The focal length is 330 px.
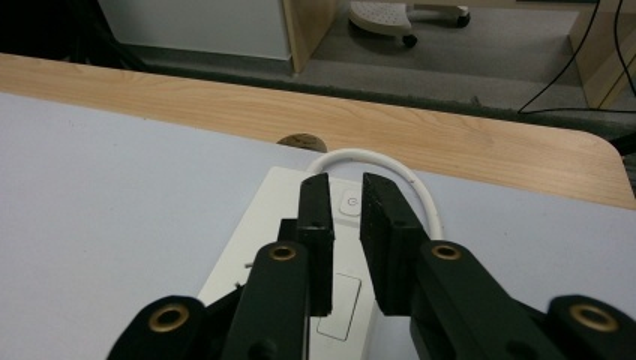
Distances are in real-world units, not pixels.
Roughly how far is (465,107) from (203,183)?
1246 mm

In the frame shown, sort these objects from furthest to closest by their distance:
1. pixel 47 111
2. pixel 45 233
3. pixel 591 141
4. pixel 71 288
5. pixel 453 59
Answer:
1. pixel 453 59
2. pixel 47 111
3. pixel 591 141
4. pixel 45 233
5. pixel 71 288

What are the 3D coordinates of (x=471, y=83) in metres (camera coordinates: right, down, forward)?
(0.647, -0.405, 1.362)

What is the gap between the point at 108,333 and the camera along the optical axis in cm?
17.8

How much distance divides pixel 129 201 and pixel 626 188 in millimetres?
364

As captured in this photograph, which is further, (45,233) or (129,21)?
(129,21)

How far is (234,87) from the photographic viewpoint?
1.209 ft

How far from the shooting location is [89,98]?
1.251 ft

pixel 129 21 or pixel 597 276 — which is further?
pixel 129 21

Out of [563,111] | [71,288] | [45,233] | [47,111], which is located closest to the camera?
[71,288]

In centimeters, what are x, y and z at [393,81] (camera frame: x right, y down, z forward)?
(33.1, -42.5, 141.3)

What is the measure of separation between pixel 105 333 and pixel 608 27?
1706mm

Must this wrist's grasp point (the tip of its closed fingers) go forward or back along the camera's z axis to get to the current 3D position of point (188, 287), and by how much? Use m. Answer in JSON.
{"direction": "forward", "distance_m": 0.080}

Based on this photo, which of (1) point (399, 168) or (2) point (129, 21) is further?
(2) point (129, 21)

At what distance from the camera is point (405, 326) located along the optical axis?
0.550 feet

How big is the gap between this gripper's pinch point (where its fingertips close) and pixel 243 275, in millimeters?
84

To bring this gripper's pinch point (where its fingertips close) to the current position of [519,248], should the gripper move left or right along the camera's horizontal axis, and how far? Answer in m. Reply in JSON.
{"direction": "right", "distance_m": 0.110}

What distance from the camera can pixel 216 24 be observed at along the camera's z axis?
1.408m

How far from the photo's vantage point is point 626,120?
115.0 cm

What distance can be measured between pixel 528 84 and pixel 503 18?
630 mm

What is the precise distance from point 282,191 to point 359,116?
0.146 meters

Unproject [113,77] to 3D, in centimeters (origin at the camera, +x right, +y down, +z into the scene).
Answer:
(-25.8, -12.9, 40.8)

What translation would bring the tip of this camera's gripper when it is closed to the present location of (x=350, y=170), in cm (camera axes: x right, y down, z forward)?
(1.5, -1.4, 13.0)

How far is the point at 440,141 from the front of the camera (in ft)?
0.932

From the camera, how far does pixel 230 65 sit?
61.23 inches

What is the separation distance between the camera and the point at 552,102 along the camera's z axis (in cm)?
124.7

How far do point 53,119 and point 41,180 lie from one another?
0.299 feet
